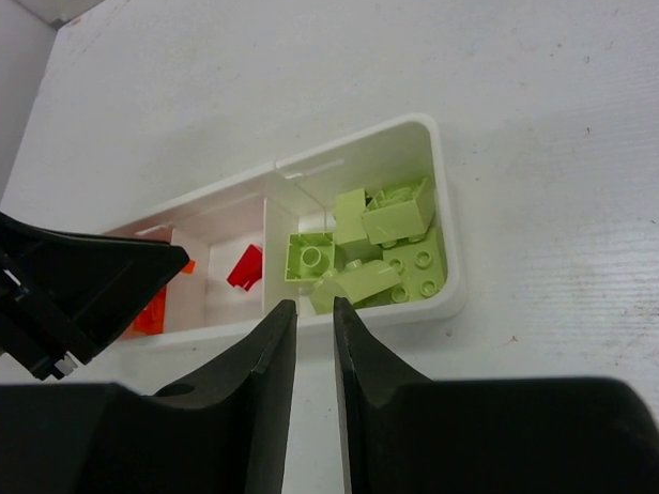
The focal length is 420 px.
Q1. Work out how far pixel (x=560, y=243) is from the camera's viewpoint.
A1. It's about 21.3 cm away.

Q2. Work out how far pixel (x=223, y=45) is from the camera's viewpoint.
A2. It's about 42.3 cm away.

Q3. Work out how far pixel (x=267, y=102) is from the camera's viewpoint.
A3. It's about 36.1 cm away.

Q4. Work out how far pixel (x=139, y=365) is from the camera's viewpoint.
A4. It's about 34.9 cm away.

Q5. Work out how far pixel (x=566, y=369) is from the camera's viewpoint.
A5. It's about 19.5 cm away.

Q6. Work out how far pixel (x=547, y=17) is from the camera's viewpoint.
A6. It's about 25.2 cm away.

